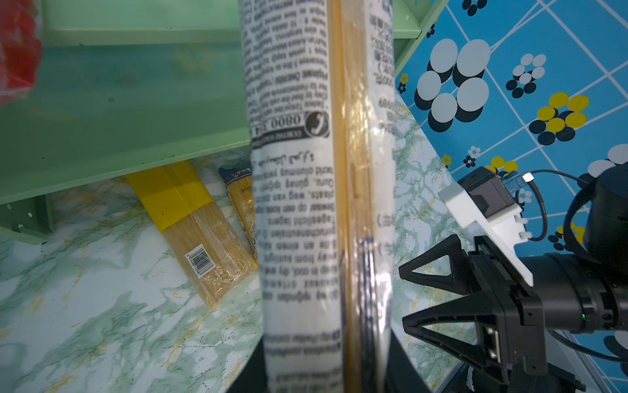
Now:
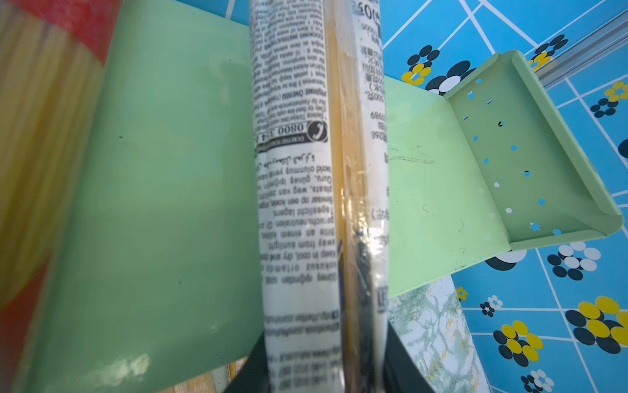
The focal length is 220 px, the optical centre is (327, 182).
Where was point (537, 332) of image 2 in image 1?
[511, 157]
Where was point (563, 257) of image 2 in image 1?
[518, 78]
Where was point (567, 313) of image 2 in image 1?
[530, 126]
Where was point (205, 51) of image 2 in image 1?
out of view
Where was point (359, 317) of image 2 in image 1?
moved
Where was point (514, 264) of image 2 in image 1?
[481, 109]
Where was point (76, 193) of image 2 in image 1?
out of view
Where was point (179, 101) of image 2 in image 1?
out of view
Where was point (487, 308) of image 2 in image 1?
[469, 160]
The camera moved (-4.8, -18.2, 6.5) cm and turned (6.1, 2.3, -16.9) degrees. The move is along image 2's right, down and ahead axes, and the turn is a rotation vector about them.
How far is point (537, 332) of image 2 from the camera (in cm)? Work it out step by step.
Same point in image 1: (511, 157)
Lens distortion: small, but non-square pixels can throw off triangulation
Estimated depth ≈ 48.6 cm
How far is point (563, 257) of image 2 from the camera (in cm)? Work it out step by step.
Same point in image 1: (518, 78)
Lens distortion: small, but non-square pixels can throw off triangulation
Estimated depth ≈ 45.5 cm
